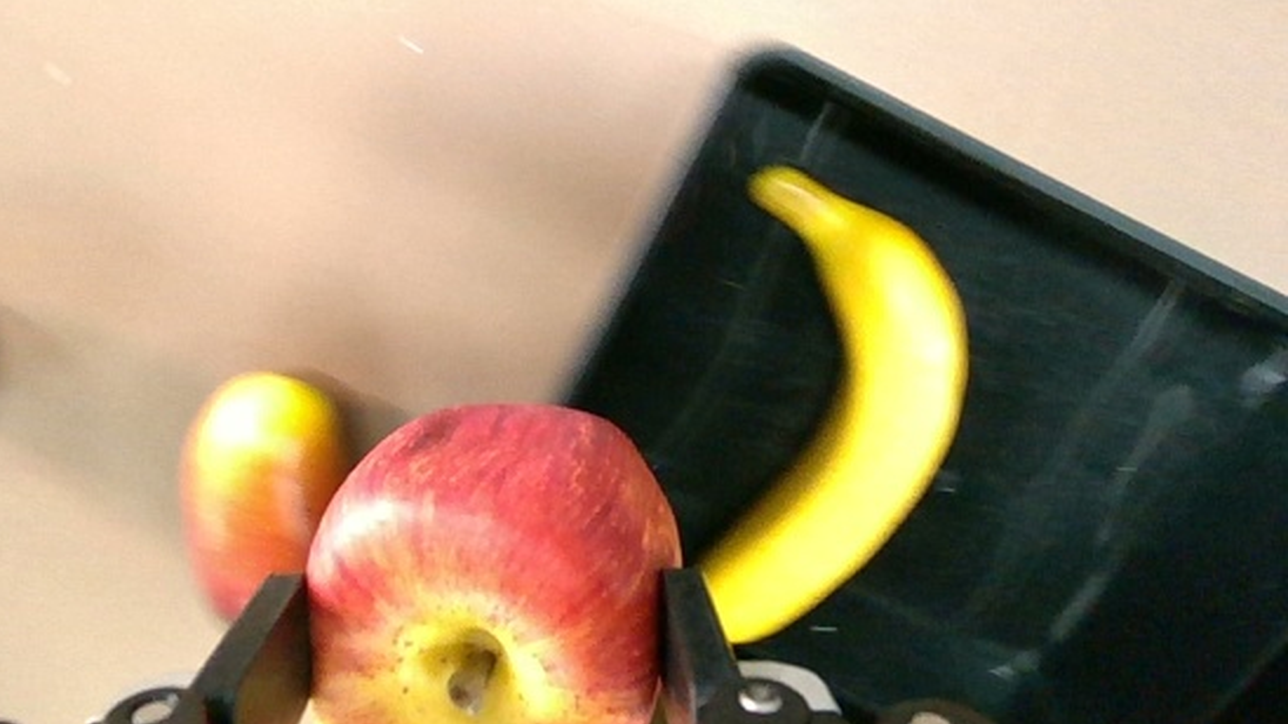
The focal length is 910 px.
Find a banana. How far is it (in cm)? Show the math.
Position in the image: (830, 511)
Opposite edges: (816, 603), (868, 207)
Apparent span = √((868 - 816)² + (603 - 207)²) = 399 px
Physical span ≈ 15.0 cm
Distance = focal length × physical span / apparent span = 910 × 15.0 / 399 = 34.2 cm
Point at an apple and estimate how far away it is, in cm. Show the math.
Position in the image: (485, 562)
Opposite edges: (311, 612), (656, 612)
Apparent span = 656 - 311 = 345 px
Physical span ≈ 5.6 cm
Distance = focal length × physical span / apparent span = 910 × 5.6 / 345 = 14.8 cm
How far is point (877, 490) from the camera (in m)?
0.320
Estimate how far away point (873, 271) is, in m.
0.305
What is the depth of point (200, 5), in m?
0.343
